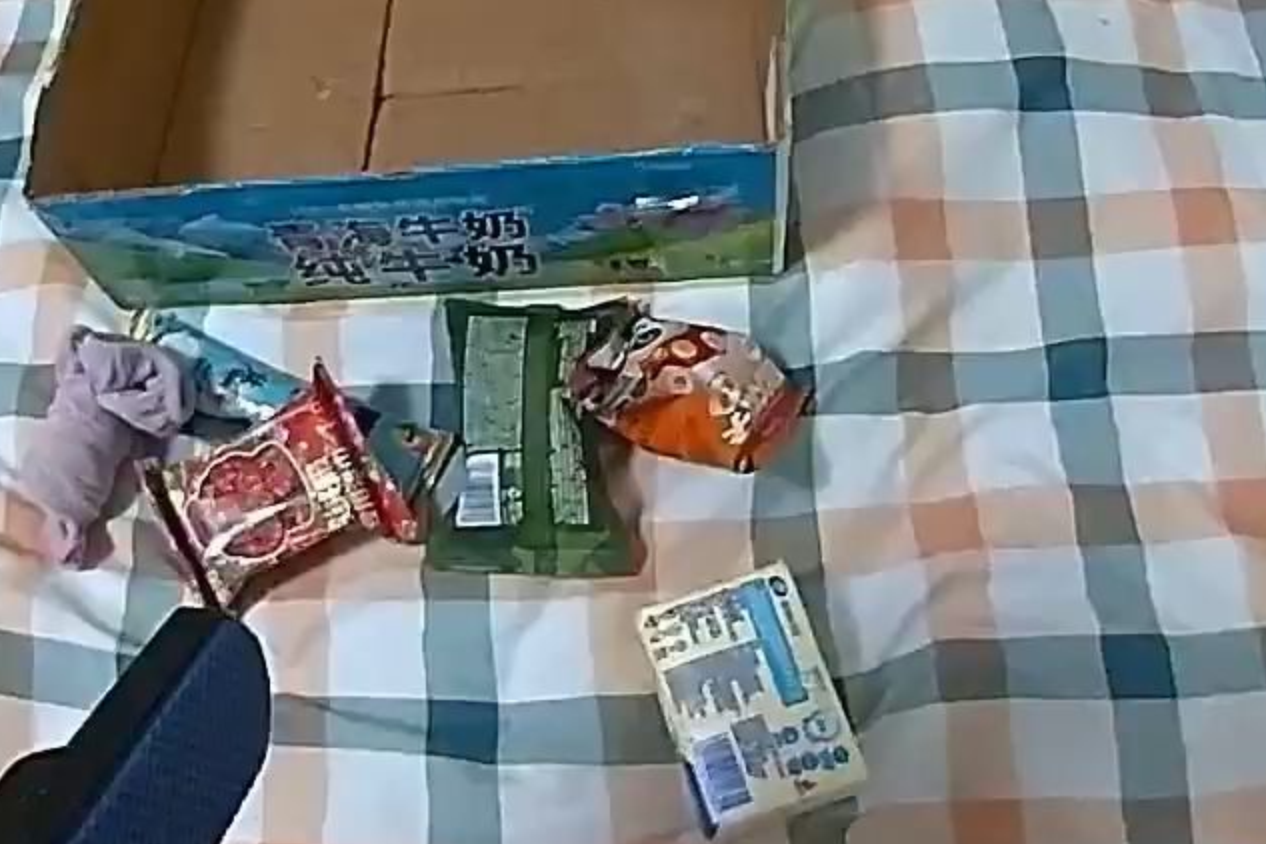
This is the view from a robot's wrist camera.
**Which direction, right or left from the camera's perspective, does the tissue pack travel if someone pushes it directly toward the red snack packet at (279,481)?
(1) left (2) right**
(1)

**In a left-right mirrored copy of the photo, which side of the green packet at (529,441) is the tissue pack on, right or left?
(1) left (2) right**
(1)

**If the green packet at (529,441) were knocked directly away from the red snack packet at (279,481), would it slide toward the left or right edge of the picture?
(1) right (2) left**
(1)

